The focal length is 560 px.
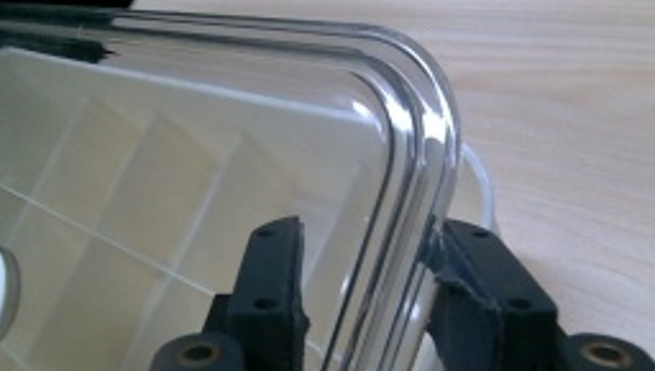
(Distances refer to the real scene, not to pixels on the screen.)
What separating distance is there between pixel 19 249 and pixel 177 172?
0.10 m

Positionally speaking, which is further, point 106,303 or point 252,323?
point 106,303

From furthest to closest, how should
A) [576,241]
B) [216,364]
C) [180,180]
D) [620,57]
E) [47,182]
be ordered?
[47,182] > [180,180] > [620,57] > [576,241] > [216,364]

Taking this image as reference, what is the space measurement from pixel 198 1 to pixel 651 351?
1.047 ft

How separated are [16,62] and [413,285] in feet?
0.91

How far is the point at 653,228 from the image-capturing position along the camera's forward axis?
0.19m

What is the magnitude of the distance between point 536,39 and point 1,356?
278 mm

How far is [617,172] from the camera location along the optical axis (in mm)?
202

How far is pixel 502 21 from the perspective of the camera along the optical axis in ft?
0.83

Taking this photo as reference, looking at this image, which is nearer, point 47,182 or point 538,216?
point 538,216

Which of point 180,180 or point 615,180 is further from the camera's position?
point 180,180

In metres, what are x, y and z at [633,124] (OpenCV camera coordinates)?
(0.112, -0.022, 0.207)

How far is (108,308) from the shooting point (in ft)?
0.78

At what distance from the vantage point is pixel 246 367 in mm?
73

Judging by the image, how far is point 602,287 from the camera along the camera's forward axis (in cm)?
18.8

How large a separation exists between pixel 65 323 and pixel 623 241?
226mm

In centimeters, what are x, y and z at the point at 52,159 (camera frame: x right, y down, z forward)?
(-14.4, -1.3, 29.0)

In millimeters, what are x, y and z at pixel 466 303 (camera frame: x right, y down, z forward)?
(21, 18, 84)

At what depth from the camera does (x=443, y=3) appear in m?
0.27

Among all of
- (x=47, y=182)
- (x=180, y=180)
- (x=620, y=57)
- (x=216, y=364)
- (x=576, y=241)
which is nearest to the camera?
(x=216, y=364)

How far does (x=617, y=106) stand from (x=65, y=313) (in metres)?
0.24

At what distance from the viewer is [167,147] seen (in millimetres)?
262

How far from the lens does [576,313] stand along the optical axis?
0.618ft
